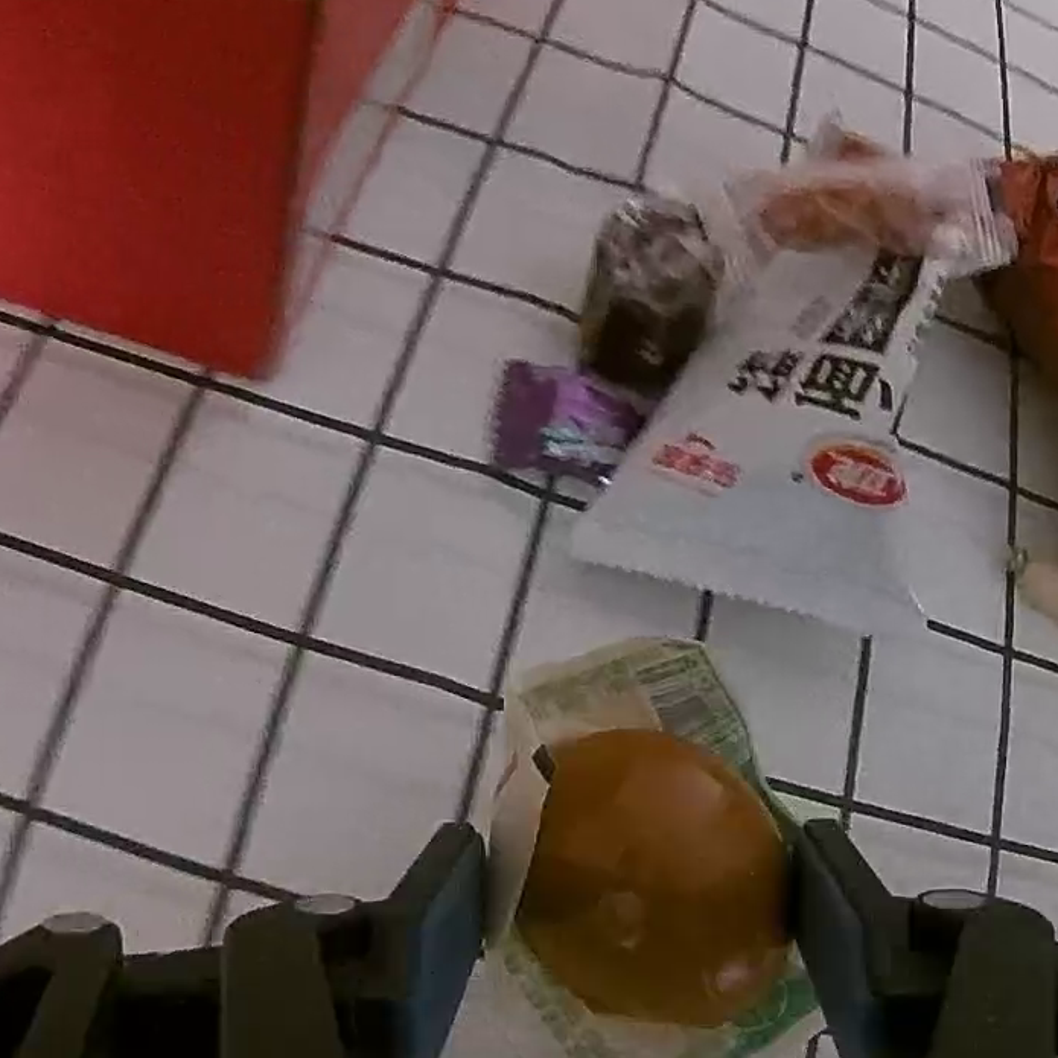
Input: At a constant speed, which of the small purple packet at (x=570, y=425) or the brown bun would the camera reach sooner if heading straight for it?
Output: the brown bun
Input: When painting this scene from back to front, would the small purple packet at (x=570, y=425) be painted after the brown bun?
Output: no
